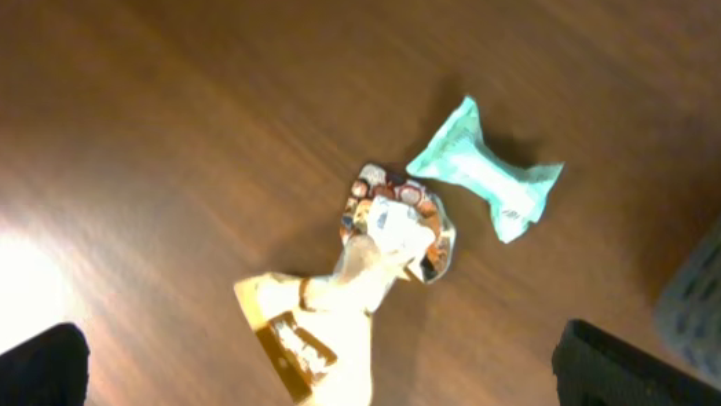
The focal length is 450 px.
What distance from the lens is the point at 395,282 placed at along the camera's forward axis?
1.356ft

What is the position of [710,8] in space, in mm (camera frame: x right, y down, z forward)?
(345, -192, 449)

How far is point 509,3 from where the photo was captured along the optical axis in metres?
0.451

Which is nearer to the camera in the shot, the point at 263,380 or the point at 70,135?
the point at 263,380

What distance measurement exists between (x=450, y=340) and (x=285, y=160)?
0.225 metres

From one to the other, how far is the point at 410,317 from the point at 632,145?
0.265 metres

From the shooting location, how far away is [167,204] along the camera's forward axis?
42.3 cm

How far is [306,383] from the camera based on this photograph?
1.205 ft

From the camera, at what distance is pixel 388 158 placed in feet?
1.409

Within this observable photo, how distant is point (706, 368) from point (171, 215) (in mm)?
464

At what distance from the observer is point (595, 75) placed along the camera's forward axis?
1.445 ft

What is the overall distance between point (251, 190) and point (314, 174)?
0.206 ft

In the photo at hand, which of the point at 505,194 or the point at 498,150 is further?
the point at 498,150

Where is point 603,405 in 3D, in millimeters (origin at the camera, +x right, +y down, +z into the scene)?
(45, 37, 85)

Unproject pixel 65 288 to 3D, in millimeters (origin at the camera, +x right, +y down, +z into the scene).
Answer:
(-282, 82, 413)

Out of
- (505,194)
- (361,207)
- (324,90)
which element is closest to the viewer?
(505,194)

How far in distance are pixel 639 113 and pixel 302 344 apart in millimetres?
379

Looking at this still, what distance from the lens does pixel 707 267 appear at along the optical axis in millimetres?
370

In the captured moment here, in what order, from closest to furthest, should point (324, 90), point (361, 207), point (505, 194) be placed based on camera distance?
1. point (505, 194)
2. point (361, 207)
3. point (324, 90)

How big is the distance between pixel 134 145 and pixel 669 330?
20.04 inches

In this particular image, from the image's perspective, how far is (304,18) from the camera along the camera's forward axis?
44.9 centimetres

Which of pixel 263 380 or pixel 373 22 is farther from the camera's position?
pixel 373 22

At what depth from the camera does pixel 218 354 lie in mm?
405
